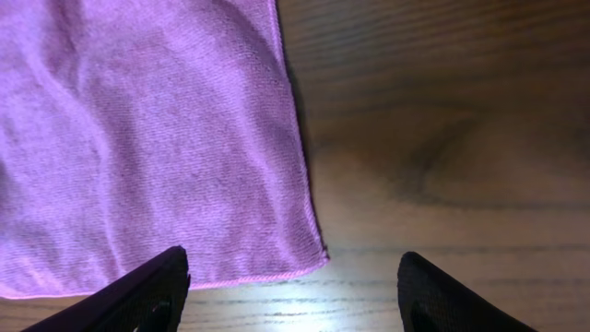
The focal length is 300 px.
> In the approach direction, what's the distance between the fingertips and the purple cloth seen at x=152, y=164?
4.0 inches
> Compute the lateral displacement of the purple cloth from the center of the fingertips.
left 3.5 inches
